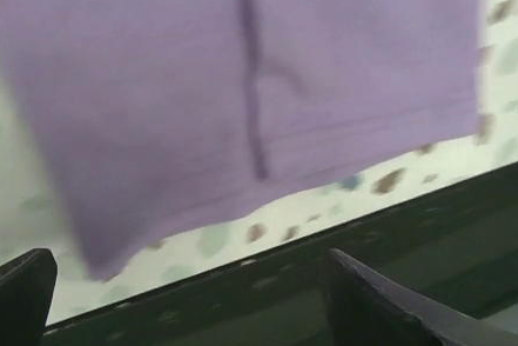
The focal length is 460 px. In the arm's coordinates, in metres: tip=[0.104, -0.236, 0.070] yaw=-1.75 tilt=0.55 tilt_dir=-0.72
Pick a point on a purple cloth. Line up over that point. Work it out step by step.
Purple cloth: at (212, 57)
Where the gripper would land: (147, 188)
Offset right in the image ~ 0.029 m
Offset up in the image ~ 0.056 m
Image right, in the arm's axes = (cos(yaw), sin(yaw)) = (cos(-1.75), sin(-1.75)) = (-0.178, -0.984)
Image up, in the arm's axes = (-sin(yaw), cos(yaw)) = (0.984, -0.178)
Move = offset right * image right + offset up * image up = 0.029 * (-0.178, -0.984) + 0.056 * (0.984, -0.178) = (0.050, -0.039) m
Goal = tip + move = (0.104, -0.236) + (0.050, -0.039) = (0.154, -0.275) m
Distance to move = sqrt(0.050**2 + (-0.039)**2) = 0.063 m
Lined up to begin with (within 0.02 m)? 0.063 >= 0.02, so no
